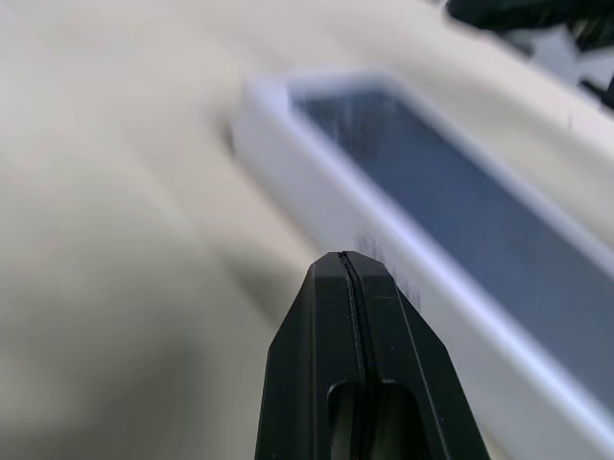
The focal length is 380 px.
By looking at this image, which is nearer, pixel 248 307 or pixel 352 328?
pixel 352 328

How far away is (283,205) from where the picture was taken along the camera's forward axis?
0.149 m

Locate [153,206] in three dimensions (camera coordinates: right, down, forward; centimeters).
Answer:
(-5.6, -0.9, 13.5)

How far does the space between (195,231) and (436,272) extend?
82 millimetres

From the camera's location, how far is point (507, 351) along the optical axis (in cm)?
9.8

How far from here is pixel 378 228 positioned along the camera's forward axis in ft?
0.385

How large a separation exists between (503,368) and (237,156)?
0.123m

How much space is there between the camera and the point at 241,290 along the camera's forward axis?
124 mm

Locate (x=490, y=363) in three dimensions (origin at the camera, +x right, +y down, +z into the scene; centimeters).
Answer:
(4.9, 3.5, 9.9)

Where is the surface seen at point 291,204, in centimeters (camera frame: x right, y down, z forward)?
(-0.6, -1.1, 14.5)

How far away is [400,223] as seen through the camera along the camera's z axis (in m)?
0.116

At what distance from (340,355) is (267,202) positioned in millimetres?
100

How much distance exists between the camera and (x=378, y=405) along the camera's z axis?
0.191ft

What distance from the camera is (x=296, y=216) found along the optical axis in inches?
5.70

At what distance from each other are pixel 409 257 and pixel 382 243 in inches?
0.40

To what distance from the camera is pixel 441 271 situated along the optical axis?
0.344ft

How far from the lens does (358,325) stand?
0.065 m

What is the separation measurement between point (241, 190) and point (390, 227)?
0.216 feet

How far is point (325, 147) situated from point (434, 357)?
0.299 feet
